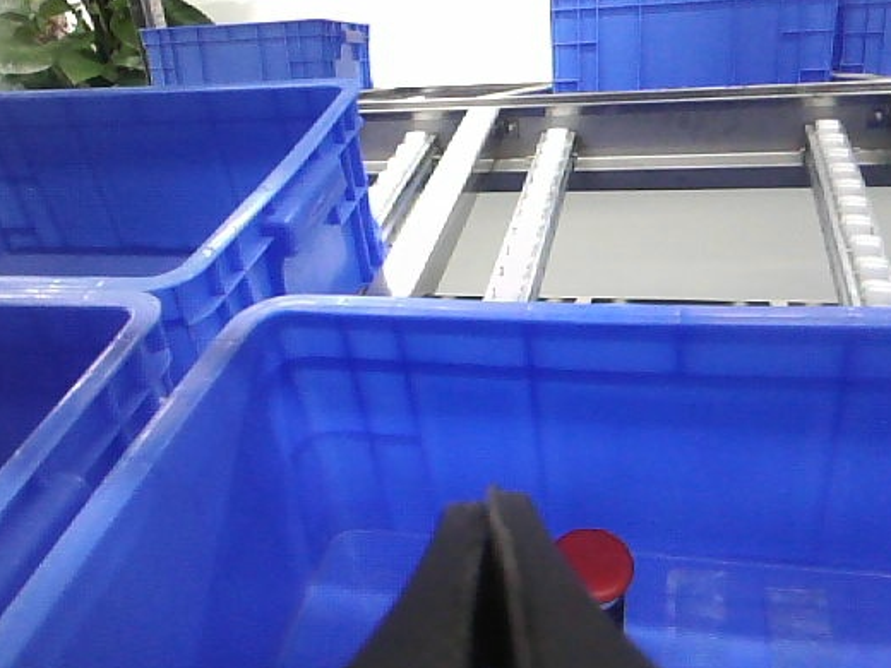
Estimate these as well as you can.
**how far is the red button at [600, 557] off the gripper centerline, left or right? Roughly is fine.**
Right by 5 cm

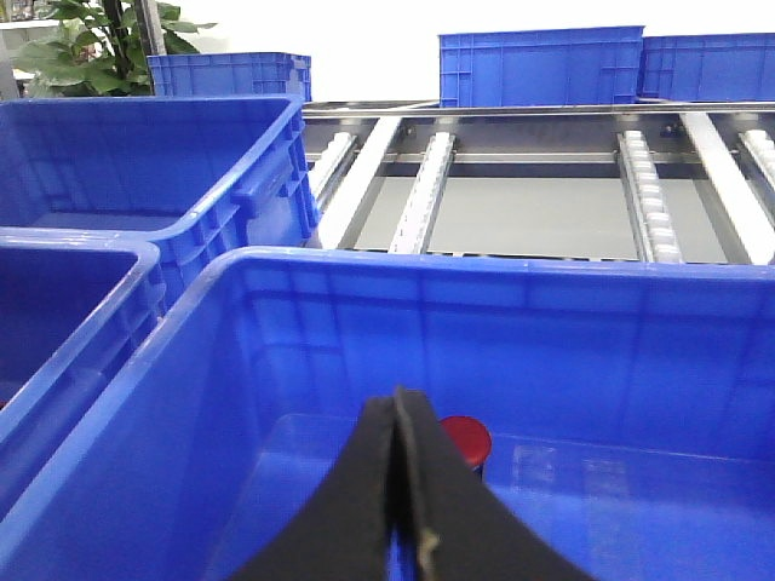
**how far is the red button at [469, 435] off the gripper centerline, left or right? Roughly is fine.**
Right by 5 cm

